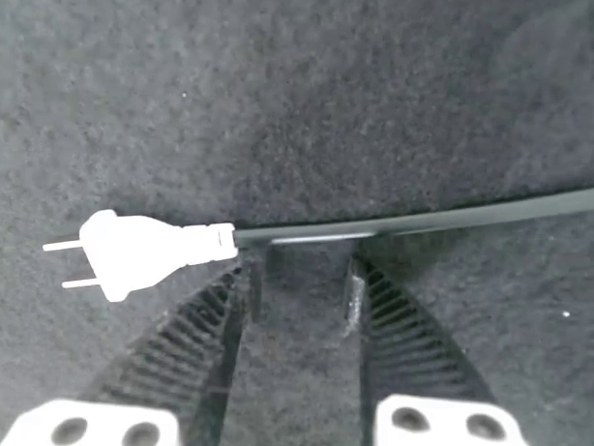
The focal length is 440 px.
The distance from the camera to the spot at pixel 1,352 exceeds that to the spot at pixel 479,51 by 70 millimetres.
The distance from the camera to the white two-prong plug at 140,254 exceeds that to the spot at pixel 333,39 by 29 millimetres.
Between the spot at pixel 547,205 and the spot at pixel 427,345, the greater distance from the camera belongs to the spot at pixel 547,205.
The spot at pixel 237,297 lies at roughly 113 millimetres from the camera.
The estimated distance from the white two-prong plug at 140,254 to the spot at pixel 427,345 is 94 millimetres.
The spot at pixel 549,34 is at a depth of 106 millimetres.
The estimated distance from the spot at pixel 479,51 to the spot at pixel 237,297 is 87 millimetres.
